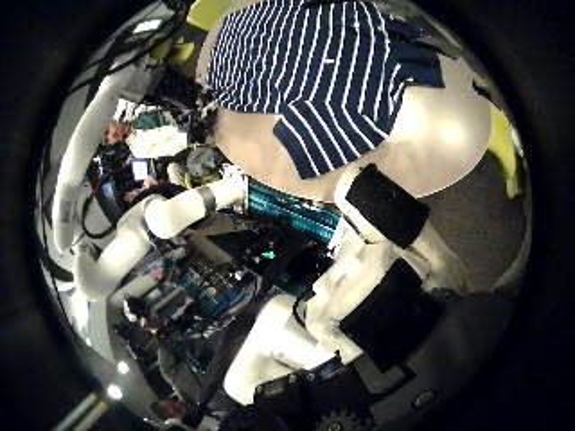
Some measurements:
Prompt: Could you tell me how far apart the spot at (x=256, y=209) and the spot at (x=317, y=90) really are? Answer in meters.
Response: My estimate is 0.407m.

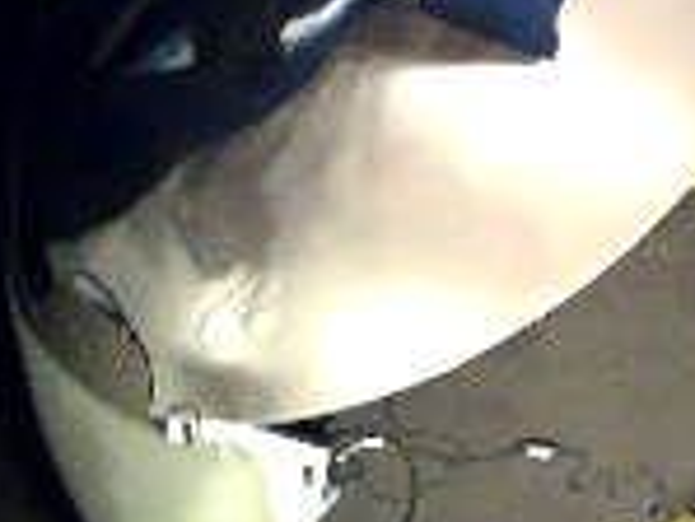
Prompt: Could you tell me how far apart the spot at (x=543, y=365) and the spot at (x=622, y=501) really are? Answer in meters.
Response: My estimate is 1.051m.

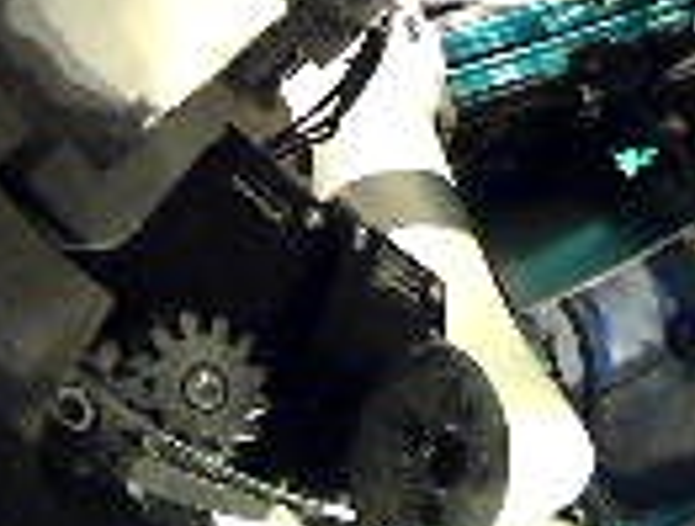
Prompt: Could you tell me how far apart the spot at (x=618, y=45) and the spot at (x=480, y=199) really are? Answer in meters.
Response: My estimate is 0.224m.

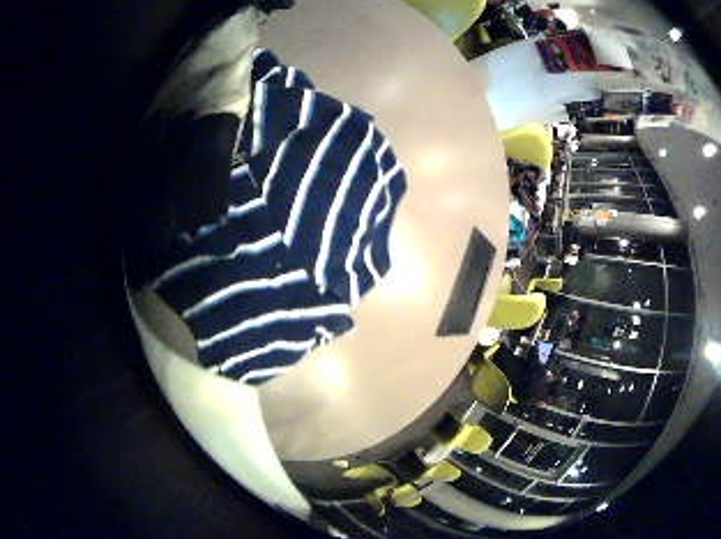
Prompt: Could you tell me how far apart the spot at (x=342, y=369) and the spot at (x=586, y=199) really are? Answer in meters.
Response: My estimate is 6.925m.

